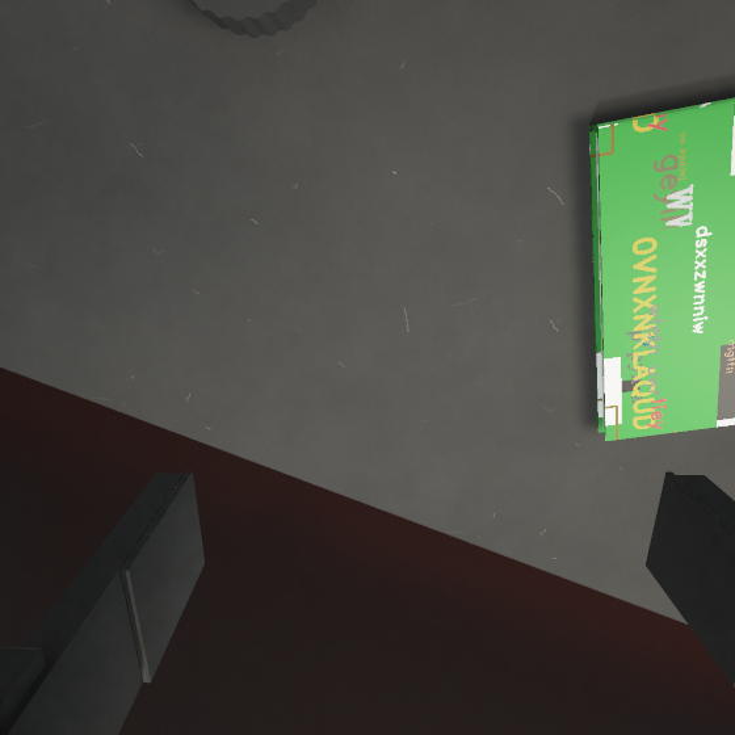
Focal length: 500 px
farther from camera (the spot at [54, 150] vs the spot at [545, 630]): The spot at [545, 630].
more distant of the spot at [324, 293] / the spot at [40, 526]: The spot at [40, 526].
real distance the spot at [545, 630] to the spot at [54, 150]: 0.792 meters.
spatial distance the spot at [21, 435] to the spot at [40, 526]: 0.172 meters.
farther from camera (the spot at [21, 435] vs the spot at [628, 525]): The spot at [21, 435].
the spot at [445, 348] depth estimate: 0.215 meters.
